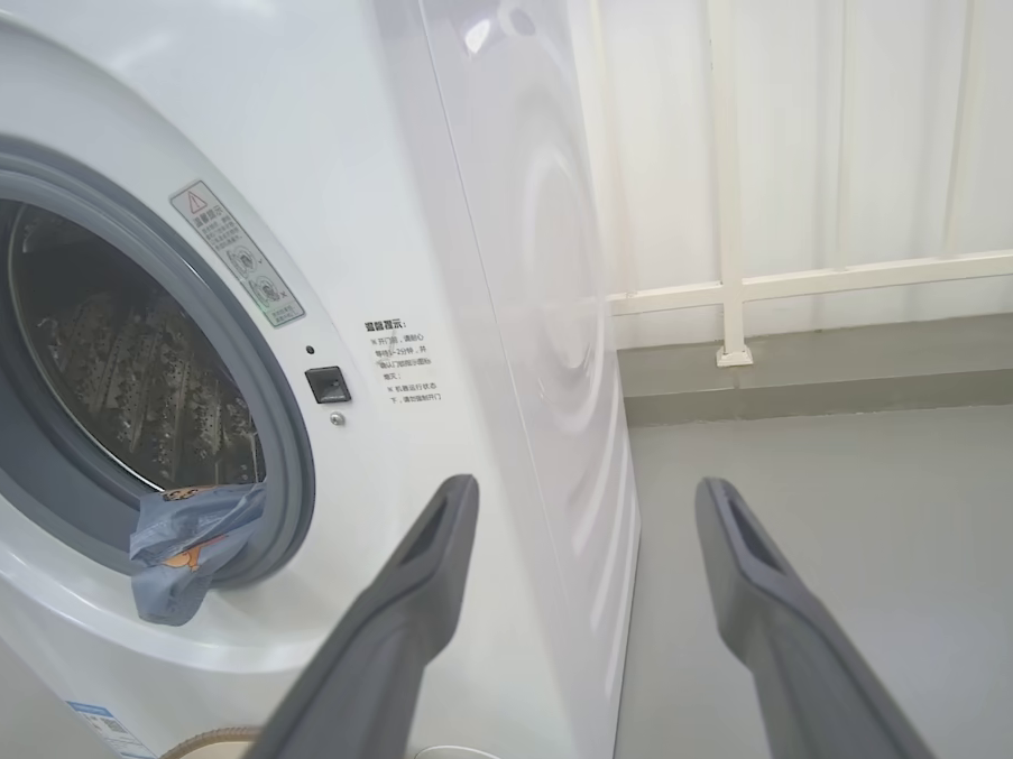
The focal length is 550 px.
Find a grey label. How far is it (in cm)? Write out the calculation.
Location: (194, 200)
Edge pixels: (185, 188), (293, 319)
Apparent size = sqrt((293 - 185)^2 + (319 - 188)^2) = 170 px
True size ≈ 8.3 cm
Distance from the camera = focal length * true size / apparent size = 550 * 8.3 / 170 = 26.9 cm
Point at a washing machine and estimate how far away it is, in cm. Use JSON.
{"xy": [229, 253], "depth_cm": 28.7}
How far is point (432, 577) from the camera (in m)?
0.079
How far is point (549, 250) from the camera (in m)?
0.417
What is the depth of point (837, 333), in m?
1.106
